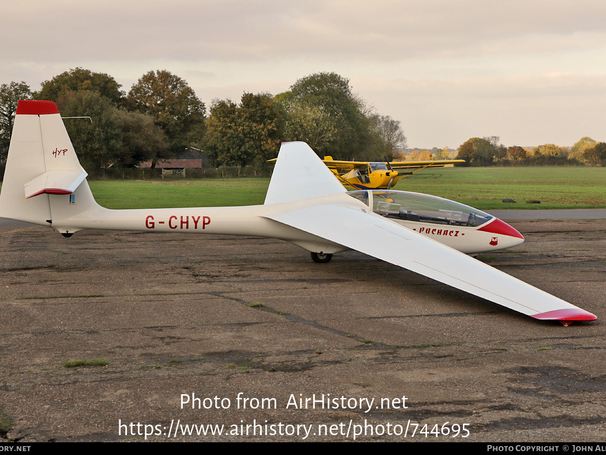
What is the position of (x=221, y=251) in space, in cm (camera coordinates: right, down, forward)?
(-223, 65, 1420)

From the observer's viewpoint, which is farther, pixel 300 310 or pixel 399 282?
pixel 399 282

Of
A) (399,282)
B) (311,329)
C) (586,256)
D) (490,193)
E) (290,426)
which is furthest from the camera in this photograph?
(490,193)

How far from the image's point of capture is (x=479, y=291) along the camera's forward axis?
26.1ft

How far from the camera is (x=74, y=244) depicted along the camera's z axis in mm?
14862

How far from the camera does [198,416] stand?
4.76m

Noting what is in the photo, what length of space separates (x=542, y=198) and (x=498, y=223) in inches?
1162

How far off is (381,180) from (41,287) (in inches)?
919

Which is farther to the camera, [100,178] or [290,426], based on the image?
[100,178]

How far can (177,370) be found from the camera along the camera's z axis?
230 inches

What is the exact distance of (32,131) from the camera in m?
11.0

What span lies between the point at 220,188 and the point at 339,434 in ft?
141

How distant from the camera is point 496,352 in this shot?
671 centimetres

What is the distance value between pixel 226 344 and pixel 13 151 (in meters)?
7.24

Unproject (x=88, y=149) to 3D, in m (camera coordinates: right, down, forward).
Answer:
(-28.94, -10.49, 69.31)

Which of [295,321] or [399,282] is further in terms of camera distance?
[399,282]

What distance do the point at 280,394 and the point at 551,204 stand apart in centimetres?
2843

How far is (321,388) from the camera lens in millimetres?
5446

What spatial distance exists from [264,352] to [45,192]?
20.5 feet

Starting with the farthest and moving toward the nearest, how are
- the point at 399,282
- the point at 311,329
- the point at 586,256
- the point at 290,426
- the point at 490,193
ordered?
1. the point at 490,193
2. the point at 586,256
3. the point at 399,282
4. the point at 311,329
5. the point at 290,426

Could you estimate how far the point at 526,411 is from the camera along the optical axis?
16.4 ft

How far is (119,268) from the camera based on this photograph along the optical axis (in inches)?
455

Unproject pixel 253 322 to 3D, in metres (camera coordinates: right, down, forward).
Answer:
(-0.74, 1.43, 7.82)
